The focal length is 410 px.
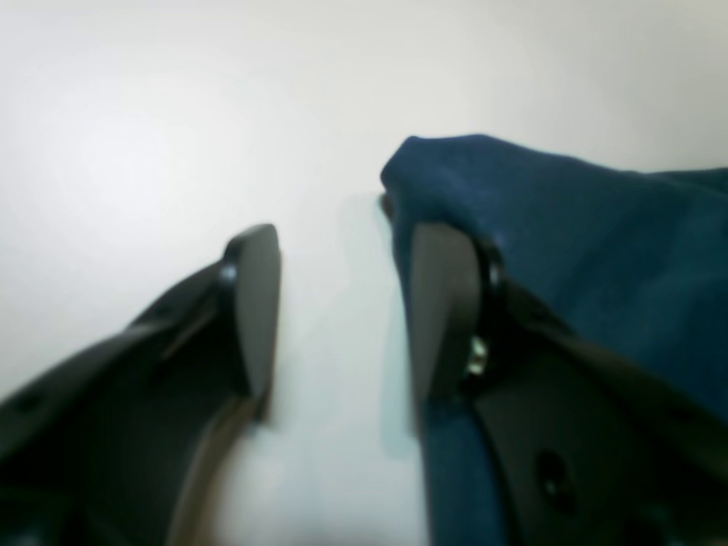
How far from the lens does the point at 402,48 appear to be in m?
0.15

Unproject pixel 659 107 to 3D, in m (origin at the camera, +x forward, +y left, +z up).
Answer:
(0.182, -0.128, 0.072)

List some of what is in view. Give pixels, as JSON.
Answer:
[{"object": "T-shirt", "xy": [616, 251]}]

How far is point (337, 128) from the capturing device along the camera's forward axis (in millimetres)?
140

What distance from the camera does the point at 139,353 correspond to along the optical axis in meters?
0.07

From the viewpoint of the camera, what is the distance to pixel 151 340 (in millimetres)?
68

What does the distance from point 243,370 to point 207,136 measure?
0.261ft

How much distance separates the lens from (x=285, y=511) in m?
0.11

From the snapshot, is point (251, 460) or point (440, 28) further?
point (440, 28)

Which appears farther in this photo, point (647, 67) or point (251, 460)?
point (647, 67)

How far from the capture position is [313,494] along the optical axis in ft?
0.37

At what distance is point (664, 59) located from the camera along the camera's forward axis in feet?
0.62

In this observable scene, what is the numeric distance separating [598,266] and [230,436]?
123 mm

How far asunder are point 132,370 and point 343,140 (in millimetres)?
102

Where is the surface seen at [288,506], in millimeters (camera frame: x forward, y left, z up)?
(112, 21, -64)

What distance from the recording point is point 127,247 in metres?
0.12

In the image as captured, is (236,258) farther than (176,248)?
No

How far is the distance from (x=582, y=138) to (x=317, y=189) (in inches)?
4.34
